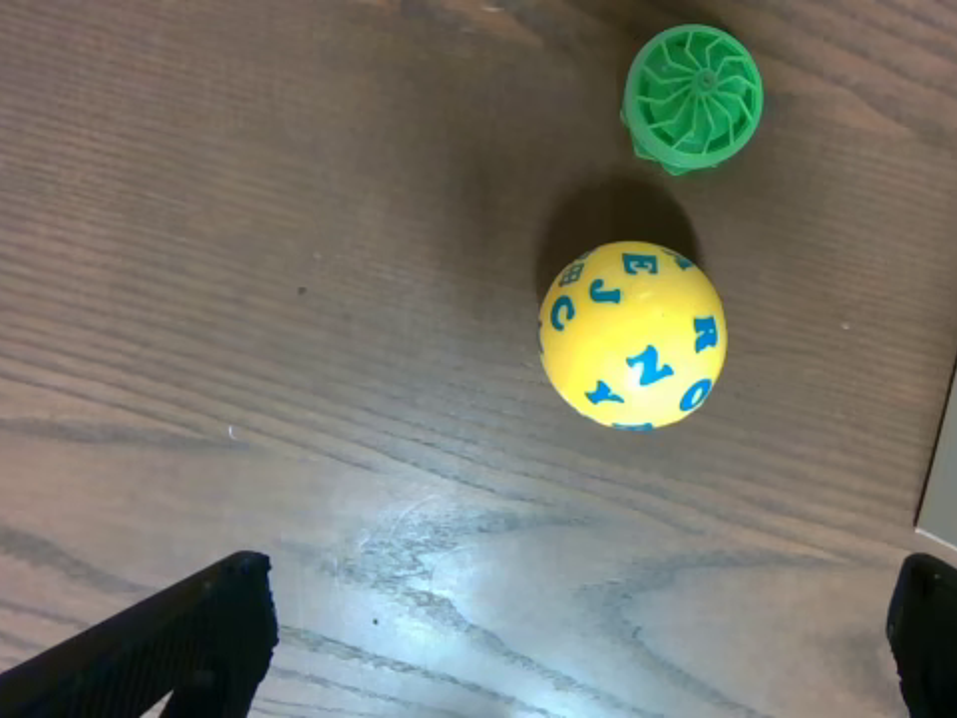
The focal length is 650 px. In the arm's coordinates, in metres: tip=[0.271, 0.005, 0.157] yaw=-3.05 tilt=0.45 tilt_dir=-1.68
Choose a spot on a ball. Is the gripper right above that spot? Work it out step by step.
Ball: pixel (629, 338)
Where the gripper would land: (532, 437)
Error right in the picture ≈ 0.028 m
Error up in the picture ≈ 0.040 m
Picture right, in the arm's axes = (cos(yaw), sin(yaw)) = (cos(-3.05), sin(-3.05)) = (-0.996, -0.091)
Picture up, in the arm's axes = (-sin(yaw), cos(yaw)) = (0.091, -0.996)
Move = error right × picture right + error up × picture up = 0.028 × (-0.996, -0.091) + 0.040 × (0.091, -0.996) = (-0.024, -0.042) m
Goal = tip + move = (0.271, 0.005) + (-0.024, -0.042) = (0.247, -0.037) m
Distance to move = √((-0.024)² + (-0.042)²) = 0.048 m
Lined up (within 0.02 m)? 0.048 ≥ 0.02, so no
